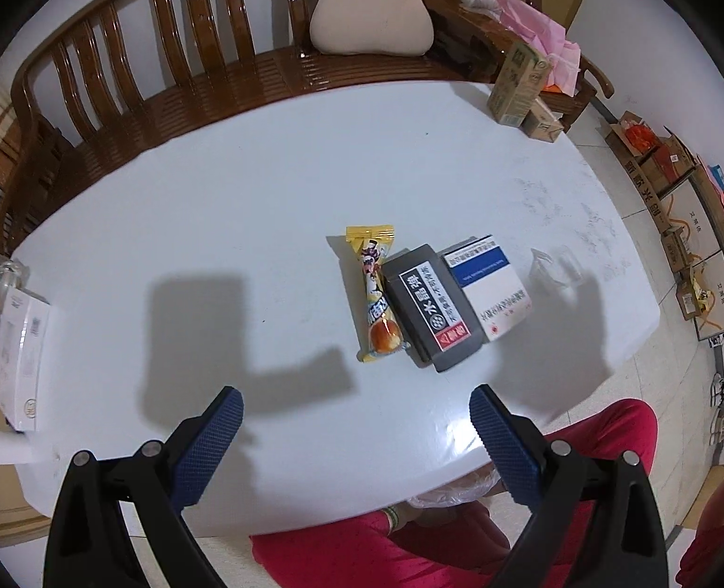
How far is the spot at (273,431) from the spot at (468,94), in cm? Round it.
52
At which pixel can you see the white table, and how far away, in cm?
(217,188), 27 cm
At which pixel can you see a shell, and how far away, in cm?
shell not visible
At which pixel can you see a dark grey box, and how far away, in cm?
(430,306), 22 cm
Where in the image can you see a yellow snack wrapper?
(376,296)
At which pixel can you see the blue-and-white box, and how far away, in cm?
(489,285), 23 cm
